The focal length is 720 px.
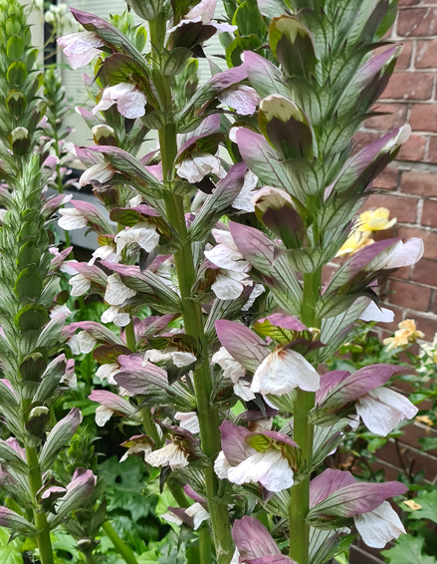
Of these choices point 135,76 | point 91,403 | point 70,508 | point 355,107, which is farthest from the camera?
point 91,403

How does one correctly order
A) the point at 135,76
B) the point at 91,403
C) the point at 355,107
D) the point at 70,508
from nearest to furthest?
the point at 355,107, the point at 135,76, the point at 70,508, the point at 91,403

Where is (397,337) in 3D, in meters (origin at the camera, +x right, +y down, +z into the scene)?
(0.60, 0.19, 2.49)

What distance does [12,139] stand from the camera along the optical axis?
162 cm

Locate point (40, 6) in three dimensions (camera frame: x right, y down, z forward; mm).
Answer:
(-1033, -1579, 4248)

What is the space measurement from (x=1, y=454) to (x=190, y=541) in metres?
0.54

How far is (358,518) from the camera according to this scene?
635mm

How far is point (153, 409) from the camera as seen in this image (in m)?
1.15

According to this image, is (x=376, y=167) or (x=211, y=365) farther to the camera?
(x=211, y=365)

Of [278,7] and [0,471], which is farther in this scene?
[0,471]

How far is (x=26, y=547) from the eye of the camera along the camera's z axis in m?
1.27

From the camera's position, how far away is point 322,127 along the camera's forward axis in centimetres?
61

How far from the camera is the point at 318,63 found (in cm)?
60

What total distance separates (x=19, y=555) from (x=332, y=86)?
129 centimetres

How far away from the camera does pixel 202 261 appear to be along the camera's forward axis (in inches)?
35.0

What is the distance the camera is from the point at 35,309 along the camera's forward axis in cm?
111

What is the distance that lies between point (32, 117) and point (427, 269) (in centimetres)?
175

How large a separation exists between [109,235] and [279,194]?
1.67 ft

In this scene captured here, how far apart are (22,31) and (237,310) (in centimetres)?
109

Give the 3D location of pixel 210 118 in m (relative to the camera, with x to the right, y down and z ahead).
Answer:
(-0.01, -0.18, 0.84)

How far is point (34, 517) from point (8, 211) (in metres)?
0.51

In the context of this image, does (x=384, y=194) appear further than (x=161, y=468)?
Yes

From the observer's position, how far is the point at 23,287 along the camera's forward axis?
1.09 metres
